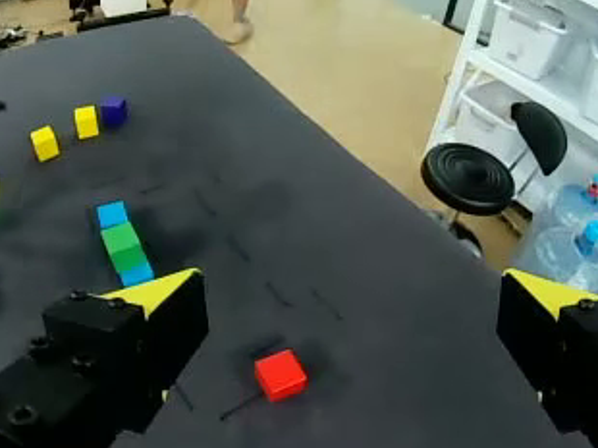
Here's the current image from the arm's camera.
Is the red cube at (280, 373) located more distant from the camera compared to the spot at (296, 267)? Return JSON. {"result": false}
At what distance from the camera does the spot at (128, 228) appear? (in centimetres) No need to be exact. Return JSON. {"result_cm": 35}
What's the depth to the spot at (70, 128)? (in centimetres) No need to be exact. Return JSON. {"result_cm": 52}
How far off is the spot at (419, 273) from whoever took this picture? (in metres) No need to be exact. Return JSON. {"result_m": 0.43}
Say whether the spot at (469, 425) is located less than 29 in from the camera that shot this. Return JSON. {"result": true}
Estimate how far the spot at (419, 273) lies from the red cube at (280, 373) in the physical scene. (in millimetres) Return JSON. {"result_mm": 197}
